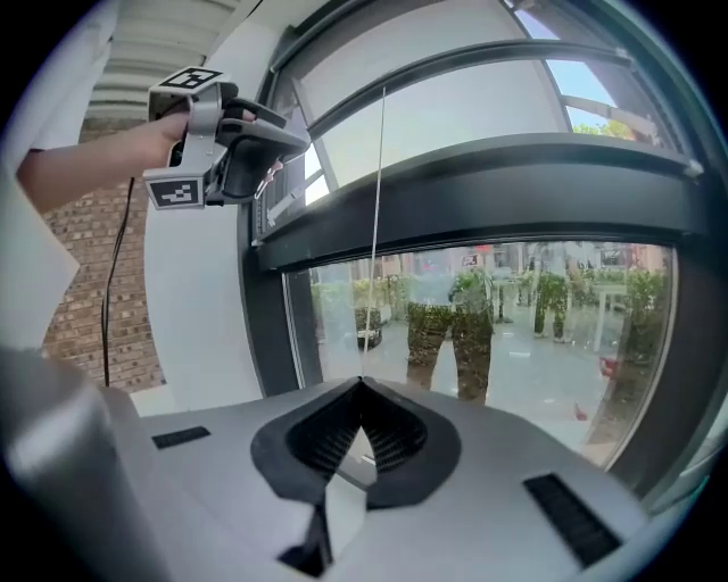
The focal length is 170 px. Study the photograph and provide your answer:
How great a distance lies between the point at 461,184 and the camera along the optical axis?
0.148 m

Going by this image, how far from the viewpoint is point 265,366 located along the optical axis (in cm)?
43.6

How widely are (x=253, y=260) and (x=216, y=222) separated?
0.508 feet

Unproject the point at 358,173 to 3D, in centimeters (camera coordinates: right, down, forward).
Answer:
(-2.0, -43.3, 55.1)

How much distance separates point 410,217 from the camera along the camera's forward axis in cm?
18.7

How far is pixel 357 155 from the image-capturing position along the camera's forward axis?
517 mm

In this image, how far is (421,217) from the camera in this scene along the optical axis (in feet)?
0.589

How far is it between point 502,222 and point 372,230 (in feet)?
0.489

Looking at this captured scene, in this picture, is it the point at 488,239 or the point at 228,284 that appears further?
the point at 228,284

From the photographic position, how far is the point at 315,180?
559 mm

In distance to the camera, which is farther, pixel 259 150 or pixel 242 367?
pixel 242 367

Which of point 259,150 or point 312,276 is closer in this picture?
point 259,150

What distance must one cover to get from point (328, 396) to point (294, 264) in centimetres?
32.7

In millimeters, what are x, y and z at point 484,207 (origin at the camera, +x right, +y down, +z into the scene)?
(119, -85, 141)

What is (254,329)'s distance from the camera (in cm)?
41.9

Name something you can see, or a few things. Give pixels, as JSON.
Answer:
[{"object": "thin pull cord", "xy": [375, 229]}]

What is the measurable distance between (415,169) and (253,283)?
45.2 cm

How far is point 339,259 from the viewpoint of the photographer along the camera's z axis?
0.314 metres
